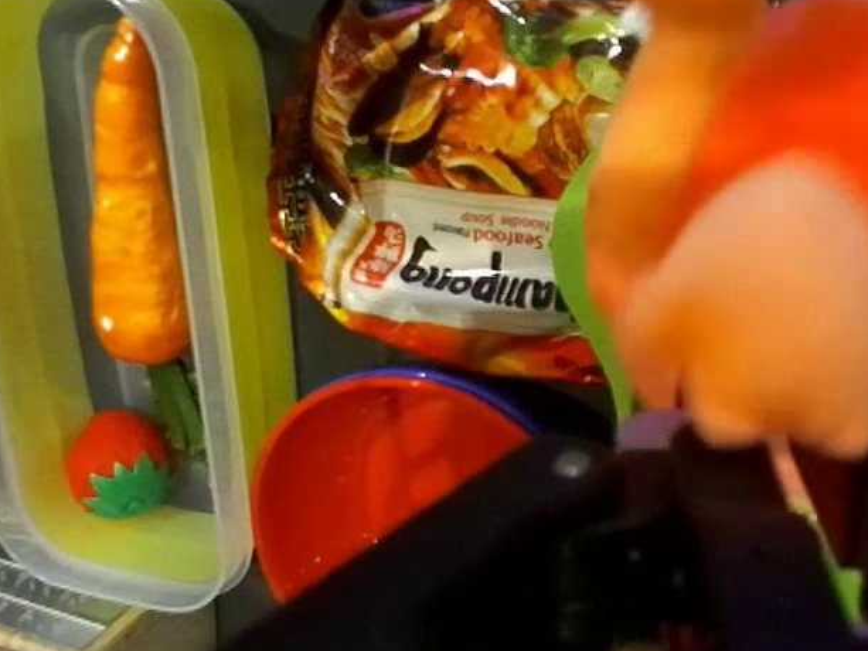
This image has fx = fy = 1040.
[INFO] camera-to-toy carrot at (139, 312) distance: 15 inches.
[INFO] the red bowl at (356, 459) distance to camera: 16 inches.
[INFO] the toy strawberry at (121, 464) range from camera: 17 inches.
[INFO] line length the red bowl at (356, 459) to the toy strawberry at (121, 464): 4 inches.
